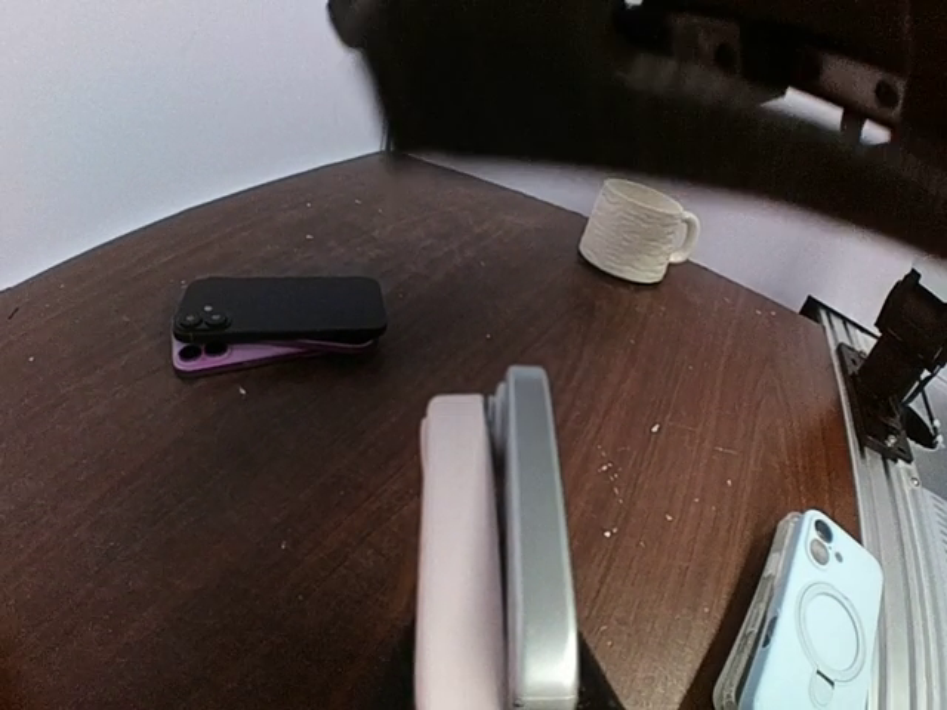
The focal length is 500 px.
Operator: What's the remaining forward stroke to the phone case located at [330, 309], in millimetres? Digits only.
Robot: 249
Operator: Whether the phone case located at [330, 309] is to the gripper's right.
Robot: No.
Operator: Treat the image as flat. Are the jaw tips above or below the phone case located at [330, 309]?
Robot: Below.
